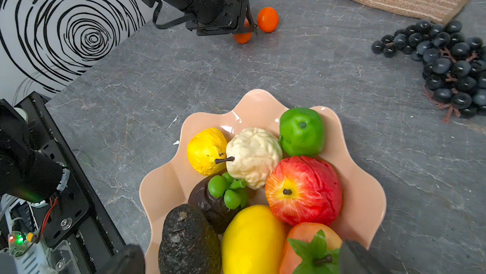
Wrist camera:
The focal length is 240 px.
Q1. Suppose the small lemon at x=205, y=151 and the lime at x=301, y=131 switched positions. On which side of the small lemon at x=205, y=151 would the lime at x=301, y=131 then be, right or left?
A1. left

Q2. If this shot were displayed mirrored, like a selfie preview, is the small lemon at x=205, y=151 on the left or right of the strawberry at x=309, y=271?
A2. right

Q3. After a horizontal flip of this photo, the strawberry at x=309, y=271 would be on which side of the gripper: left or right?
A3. left

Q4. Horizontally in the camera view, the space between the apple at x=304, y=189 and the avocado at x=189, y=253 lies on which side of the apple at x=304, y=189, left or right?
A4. left

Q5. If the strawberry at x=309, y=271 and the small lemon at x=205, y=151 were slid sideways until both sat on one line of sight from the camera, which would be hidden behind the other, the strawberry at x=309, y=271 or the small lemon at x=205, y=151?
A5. the small lemon

